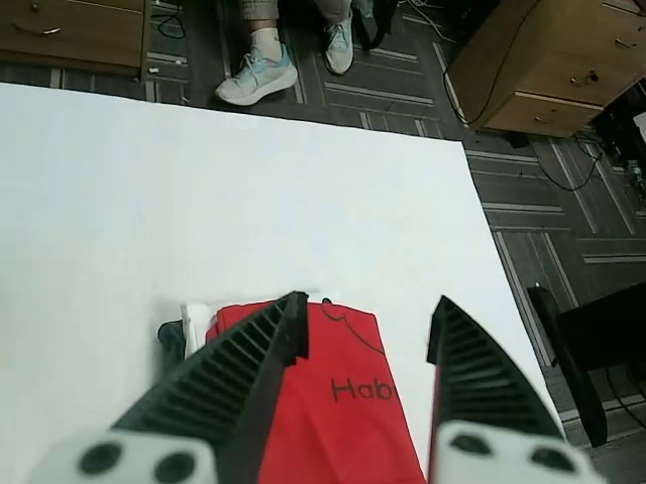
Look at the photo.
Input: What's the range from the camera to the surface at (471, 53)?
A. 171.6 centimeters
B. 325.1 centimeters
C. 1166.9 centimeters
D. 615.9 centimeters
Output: A
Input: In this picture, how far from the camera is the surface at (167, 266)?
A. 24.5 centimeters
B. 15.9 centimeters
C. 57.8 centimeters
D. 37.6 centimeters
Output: D
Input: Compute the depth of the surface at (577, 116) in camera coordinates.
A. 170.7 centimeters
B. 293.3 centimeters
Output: A
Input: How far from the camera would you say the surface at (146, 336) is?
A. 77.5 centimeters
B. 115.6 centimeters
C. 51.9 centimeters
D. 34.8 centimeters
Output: D
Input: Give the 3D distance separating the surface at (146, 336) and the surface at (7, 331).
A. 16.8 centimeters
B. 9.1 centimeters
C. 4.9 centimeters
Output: B
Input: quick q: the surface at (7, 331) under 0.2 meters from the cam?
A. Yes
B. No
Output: B
